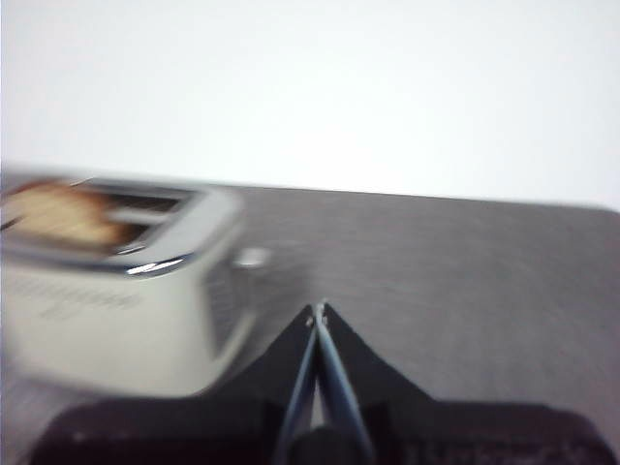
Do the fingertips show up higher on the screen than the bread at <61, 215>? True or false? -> False.
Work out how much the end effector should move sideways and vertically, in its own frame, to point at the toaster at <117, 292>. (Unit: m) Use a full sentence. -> The sideways and vertical offset from the gripper's axis to the toaster at <117, 292> is 0.169 m to the left and 0.110 m down.
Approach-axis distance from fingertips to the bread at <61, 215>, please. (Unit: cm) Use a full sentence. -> Along the tool axis, the bread at <61, 215> sits beyond the tool tip by 27.4 cm.
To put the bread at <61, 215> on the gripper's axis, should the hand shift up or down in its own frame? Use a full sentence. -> In the gripper frame, pointing straight at the bread at <61, 215> requires the gripper to move down.
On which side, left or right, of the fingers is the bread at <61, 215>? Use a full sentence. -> The lateral correction needed for the bread at <61, 215> is to the left.
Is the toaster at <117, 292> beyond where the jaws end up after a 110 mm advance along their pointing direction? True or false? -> True
